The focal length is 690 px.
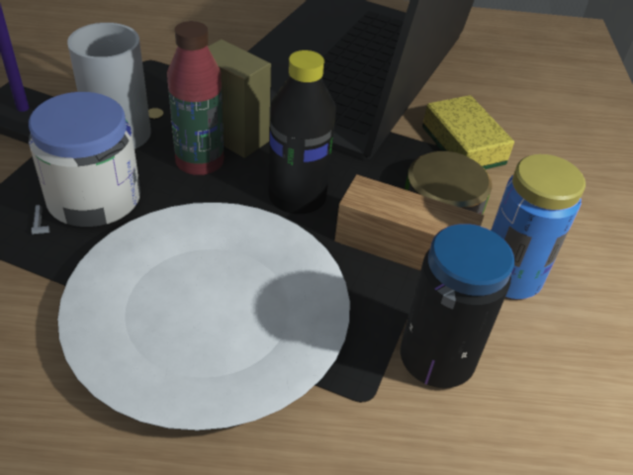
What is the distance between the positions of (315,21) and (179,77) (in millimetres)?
353

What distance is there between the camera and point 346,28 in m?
0.936

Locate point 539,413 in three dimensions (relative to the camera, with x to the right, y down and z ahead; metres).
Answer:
(0.179, 0.141, 0.555)

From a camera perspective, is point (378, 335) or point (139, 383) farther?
point (378, 335)

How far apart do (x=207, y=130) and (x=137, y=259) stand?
0.150 meters

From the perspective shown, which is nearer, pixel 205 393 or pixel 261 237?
pixel 205 393

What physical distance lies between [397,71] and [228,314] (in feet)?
0.928

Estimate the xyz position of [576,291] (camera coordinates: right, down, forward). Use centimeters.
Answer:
(24.3, 5.1, 65.0)

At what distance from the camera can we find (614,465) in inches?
20.78

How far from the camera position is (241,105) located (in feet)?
2.303

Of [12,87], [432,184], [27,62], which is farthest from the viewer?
[27,62]

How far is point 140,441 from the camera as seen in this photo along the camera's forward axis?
51.5 centimetres

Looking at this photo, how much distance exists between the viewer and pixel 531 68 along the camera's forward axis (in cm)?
92.3

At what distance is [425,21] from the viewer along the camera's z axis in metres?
0.685

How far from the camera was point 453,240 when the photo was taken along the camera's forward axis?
496 mm

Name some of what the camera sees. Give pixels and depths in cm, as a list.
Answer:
- jar (537, 218): 56.0 cm
- can (450, 180): 69.2 cm
- plate (204, 316): 59.2 cm

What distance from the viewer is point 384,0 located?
102.9cm

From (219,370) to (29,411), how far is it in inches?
5.71
